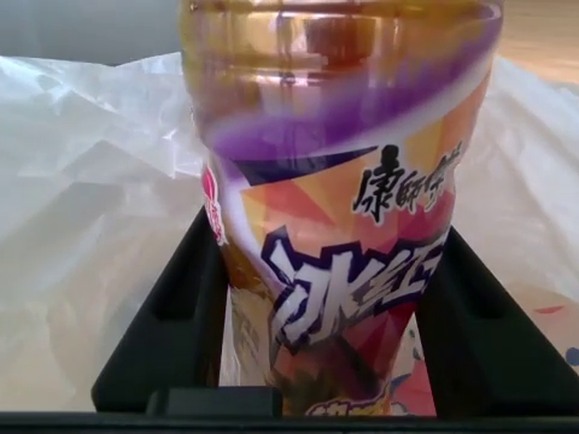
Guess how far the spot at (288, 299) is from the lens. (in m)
0.079 m, roughly.
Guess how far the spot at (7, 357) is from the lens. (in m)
0.143 m, roughly.
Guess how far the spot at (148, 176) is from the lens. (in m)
0.124 m, roughly.
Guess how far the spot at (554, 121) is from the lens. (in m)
0.124 m, roughly.
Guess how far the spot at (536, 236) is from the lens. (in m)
0.137 m, roughly.
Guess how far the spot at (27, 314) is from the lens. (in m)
0.144 m, roughly.
